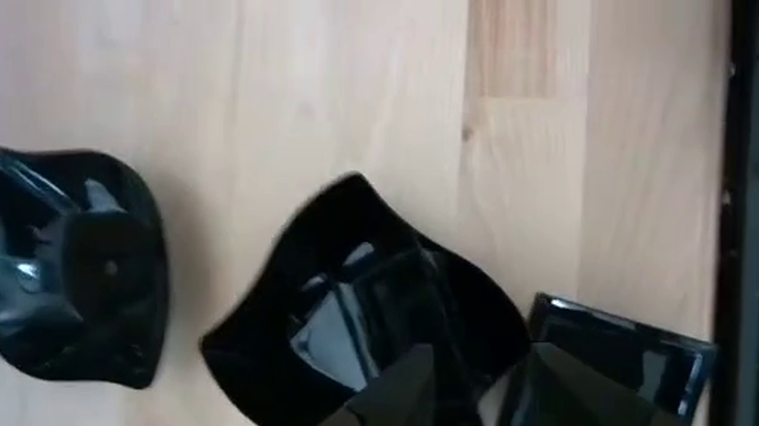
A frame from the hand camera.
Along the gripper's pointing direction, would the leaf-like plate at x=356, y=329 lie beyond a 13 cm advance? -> No
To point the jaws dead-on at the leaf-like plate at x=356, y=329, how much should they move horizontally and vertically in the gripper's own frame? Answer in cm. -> Left 3.3 cm; down 2.2 cm
